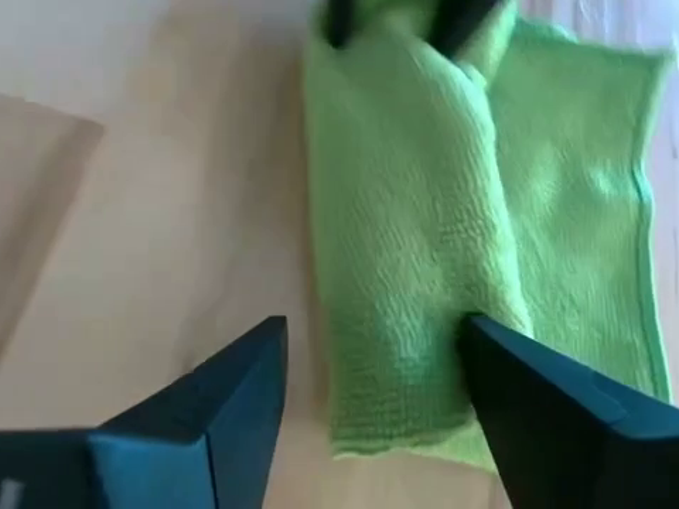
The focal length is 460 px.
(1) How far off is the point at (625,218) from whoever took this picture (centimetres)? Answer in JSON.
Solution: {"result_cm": 15.0}
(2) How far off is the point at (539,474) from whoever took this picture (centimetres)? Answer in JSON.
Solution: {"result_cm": 7.4}
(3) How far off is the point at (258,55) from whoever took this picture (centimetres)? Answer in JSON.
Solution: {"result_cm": 13.8}
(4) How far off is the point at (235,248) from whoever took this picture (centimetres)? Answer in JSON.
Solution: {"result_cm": 12.1}
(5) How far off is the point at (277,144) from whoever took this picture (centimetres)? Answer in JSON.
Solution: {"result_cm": 13.2}
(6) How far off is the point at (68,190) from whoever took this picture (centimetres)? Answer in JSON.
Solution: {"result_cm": 11.3}
